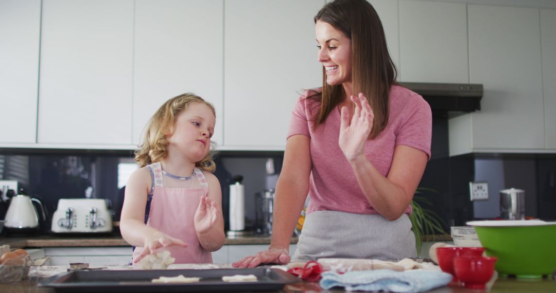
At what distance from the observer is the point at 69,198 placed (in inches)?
125

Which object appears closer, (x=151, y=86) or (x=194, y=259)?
(x=194, y=259)

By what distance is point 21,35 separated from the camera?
286 centimetres

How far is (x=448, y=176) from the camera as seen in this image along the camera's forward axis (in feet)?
11.3

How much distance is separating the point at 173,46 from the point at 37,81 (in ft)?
2.46

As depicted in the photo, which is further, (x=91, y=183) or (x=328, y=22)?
(x=91, y=183)

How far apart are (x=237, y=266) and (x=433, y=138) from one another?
2680 millimetres

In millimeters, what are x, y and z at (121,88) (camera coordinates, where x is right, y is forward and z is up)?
(-855, 2896, 320)

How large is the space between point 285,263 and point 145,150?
751 millimetres

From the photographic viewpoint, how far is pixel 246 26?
3023 mm

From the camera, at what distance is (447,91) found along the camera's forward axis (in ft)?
9.90

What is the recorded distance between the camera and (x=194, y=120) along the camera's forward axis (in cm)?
160

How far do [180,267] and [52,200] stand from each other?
2337mm

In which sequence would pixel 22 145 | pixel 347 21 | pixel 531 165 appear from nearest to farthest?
1. pixel 347 21
2. pixel 22 145
3. pixel 531 165

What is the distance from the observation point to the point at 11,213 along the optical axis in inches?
111

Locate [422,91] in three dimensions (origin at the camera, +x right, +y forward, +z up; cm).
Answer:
(82, 301, 31)

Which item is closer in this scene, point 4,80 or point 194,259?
point 194,259

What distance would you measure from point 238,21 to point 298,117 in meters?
1.67

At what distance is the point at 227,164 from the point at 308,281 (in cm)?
245

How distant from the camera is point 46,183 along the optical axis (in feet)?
10.4

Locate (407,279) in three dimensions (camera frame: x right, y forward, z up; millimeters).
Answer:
(185, 752, -190)

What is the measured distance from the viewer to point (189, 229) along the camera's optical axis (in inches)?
59.8

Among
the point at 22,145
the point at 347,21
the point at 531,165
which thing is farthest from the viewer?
the point at 531,165
